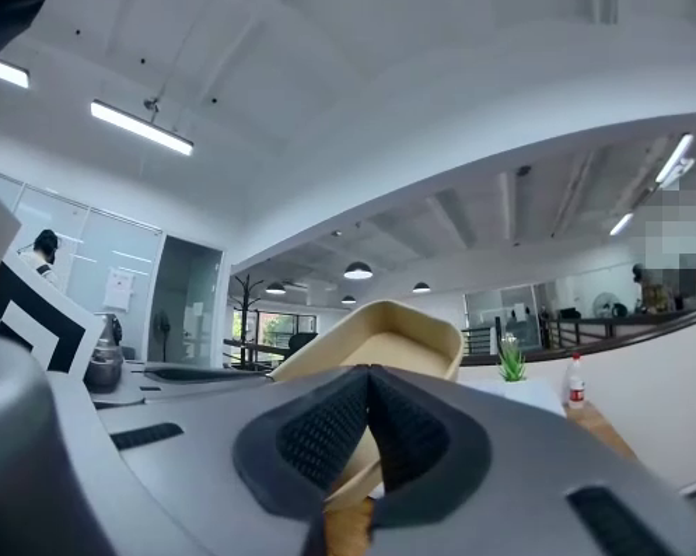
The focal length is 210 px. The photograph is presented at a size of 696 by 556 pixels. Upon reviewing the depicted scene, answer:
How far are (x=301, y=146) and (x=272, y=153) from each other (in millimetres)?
521

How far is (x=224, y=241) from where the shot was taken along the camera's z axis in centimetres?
306.1

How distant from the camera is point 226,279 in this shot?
3.028 meters

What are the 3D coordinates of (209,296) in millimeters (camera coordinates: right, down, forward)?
(-2133, 298, 2968)

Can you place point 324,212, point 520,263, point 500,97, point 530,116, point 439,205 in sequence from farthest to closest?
point 520,263 → point 439,205 → point 324,212 → point 500,97 → point 530,116

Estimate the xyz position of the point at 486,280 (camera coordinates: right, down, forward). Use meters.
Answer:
(3.718, 0.116, 4.952)

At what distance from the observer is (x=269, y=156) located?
275.3 cm

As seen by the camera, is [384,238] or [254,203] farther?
[384,238]

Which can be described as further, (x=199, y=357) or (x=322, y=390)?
(x=199, y=357)

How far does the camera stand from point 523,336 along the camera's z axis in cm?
462.2

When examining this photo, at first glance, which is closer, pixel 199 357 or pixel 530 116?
pixel 530 116

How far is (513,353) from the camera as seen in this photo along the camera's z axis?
0.315m

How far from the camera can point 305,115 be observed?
2216 mm

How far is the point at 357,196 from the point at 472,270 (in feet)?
15.985

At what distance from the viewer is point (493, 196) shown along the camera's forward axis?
3.148 m

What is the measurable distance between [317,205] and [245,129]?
1655mm

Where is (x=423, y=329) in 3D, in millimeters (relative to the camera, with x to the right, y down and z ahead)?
(65, 46, 173)

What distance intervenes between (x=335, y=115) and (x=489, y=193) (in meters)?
2.926

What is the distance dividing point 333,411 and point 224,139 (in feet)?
11.385

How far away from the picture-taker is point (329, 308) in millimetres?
6489

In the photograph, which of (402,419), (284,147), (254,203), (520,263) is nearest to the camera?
(402,419)

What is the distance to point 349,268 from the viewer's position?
364.4 cm

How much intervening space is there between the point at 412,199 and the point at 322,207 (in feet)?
2.852
